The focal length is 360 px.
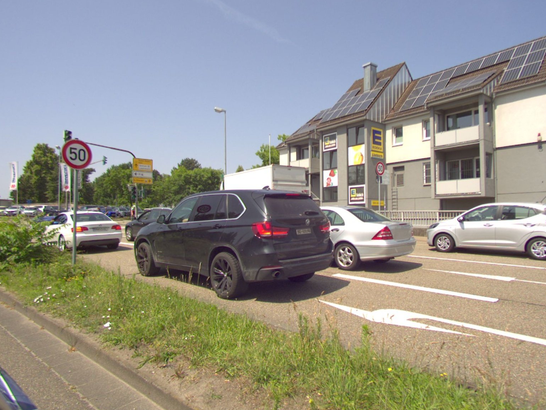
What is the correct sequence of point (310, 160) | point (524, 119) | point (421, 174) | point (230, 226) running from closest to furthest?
point (230, 226) < point (524, 119) < point (421, 174) < point (310, 160)

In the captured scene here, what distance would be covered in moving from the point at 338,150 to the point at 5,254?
2666cm

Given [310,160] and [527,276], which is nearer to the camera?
[527,276]

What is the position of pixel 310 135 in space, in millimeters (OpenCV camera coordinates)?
(3439, -6201, 32485)

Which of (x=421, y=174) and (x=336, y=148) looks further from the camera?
(x=336, y=148)

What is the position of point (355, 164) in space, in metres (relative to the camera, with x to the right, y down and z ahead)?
(6.37, -3.03, 27.02)

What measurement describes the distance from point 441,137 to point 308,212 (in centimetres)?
2074

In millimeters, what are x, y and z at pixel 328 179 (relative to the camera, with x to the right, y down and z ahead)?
(4580, -2050, 29334)

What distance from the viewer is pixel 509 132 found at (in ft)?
67.7

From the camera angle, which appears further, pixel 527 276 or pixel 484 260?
pixel 484 260

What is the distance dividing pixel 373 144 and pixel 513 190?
9.61 meters

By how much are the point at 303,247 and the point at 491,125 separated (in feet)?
70.2

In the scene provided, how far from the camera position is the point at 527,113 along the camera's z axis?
784 inches

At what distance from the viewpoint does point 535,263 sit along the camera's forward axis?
8.30 meters

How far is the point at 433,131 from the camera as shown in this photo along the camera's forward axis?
27.6 m

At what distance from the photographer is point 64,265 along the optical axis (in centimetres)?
772

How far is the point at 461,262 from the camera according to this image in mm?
8498

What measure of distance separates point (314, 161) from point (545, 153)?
57.6 ft

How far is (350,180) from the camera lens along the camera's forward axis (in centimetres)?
3036

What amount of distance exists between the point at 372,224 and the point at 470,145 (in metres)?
17.5

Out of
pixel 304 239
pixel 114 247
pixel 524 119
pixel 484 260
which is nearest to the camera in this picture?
pixel 304 239

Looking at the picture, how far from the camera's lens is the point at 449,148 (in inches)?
887

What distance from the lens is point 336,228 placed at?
5.68 m
